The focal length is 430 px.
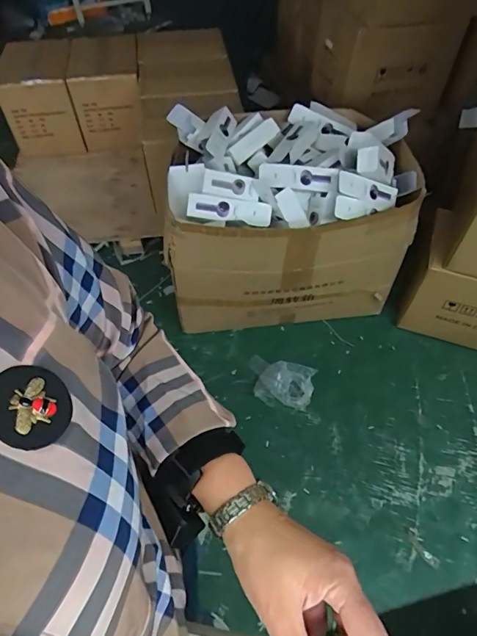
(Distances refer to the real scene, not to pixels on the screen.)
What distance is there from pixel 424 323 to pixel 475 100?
950 mm

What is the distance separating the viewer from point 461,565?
125.2cm

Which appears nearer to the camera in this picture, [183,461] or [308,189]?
[183,461]

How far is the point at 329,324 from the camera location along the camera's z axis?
1719mm

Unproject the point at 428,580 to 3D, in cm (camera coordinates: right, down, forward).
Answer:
(54.3, 74.8, 122.6)

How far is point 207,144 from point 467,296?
100.0cm

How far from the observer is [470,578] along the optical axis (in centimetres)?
122.9

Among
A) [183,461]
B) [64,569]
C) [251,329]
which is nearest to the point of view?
[64,569]

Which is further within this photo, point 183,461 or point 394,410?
point 394,410

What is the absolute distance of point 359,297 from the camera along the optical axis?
1622 millimetres

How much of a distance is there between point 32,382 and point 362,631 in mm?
254

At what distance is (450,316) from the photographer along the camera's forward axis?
1566 millimetres

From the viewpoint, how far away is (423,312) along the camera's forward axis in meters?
1.62

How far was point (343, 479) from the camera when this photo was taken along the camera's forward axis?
1402mm

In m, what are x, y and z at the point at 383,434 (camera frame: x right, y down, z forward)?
(0.495, 0.397, 1.469)

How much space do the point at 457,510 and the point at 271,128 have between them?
135.5 cm

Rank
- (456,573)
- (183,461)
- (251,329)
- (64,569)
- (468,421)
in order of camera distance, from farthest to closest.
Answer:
(251,329) > (468,421) > (456,573) > (183,461) > (64,569)

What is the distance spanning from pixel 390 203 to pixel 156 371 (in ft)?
3.73

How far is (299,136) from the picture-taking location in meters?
1.37

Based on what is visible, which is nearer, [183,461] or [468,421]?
[183,461]

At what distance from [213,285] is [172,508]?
1137mm

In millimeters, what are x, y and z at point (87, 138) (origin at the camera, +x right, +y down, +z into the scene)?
(-749, -891, 2136)

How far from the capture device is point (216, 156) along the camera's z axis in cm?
138.8
